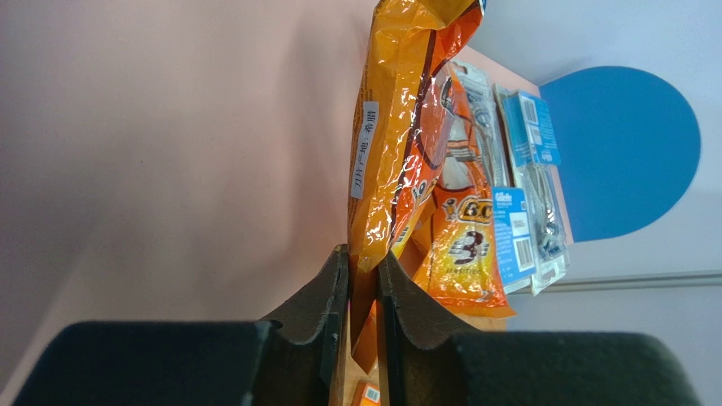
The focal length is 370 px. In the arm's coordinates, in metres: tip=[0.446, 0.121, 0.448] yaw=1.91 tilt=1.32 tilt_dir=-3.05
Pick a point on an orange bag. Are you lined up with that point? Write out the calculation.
Orange bag: at (397, 176)
Spot straight below the gripper: (316, 263)
Offset right in the image ≈ -0.021 m, after correcting for the viewing angle (in raw pixels, the point is right of the landing spot)
Offset up in the image ≈ 0.016 m
Image right, in the arm's axes = (cos(yaw), sin(yaw)) = (cos(1.91), sin(1.91)) = (-0.333, 0.943)
Image up, in the arm's axes = (-sin(yaw), cos(yaw)) = (-0.943, -0.333)
Move = offset right · image right + offset up · image up = -0.021 · (-0.333, 0.943) + 0.016 · (-0.943, -0.333) = (-0.008, -0.025) m
New position = tip + move = (0.446, 0.121) + (-0.008, -0.025) = (0.438, 0.096) m
Distance to move = √((-0.008)² + (-0.025)²) = 0.026 m
Lined up (within 0.02 m)? 0.026 ≥ 0.02, so no
